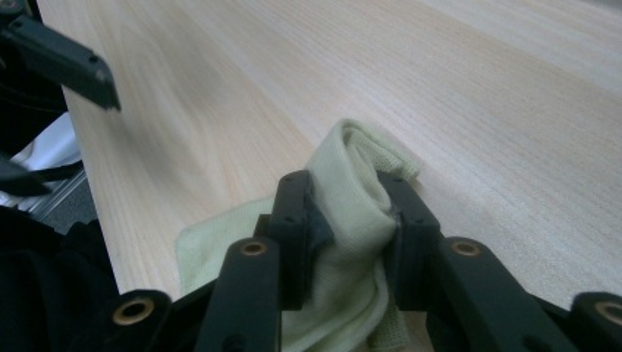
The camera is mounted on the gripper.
further back: the point at (x=588, y=178) or the point at (x=456, y=247):
The point at (x=588, y=178).
closer: the rolled pale-green cloth at (x=352, y=191) or the point at (x=547, y=96):
The rolled pale-green cloth at (x=352, y=191).
the point at (x=298, y=69) observed depth:
0.16 m.
the point at (x=254, y=33) distance to camera:
0.18 m.
the point at (x=291, y=37) depth value:
0.17 m.
3D distance between the point at (x=588, y=178) and the rolled pale-green cloth at (x=352, y=191):
0.07 m.
